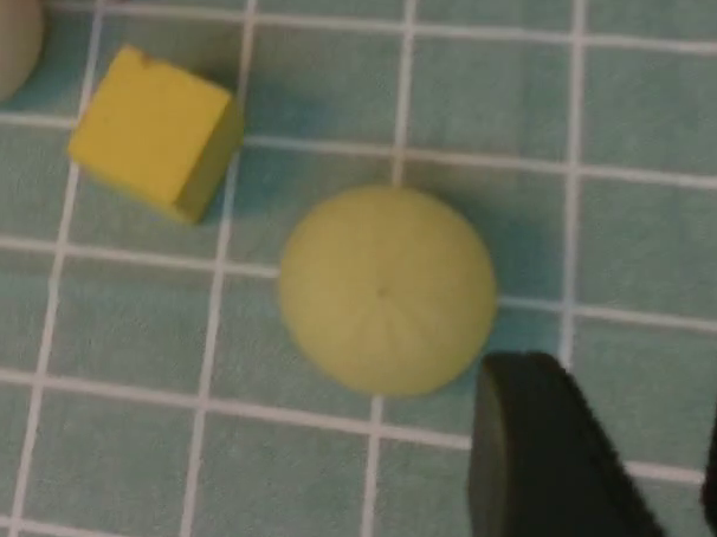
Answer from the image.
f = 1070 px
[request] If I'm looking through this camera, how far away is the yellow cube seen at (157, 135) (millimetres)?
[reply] 287 millimetres.
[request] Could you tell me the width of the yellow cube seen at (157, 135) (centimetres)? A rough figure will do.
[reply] 4 centimetres.
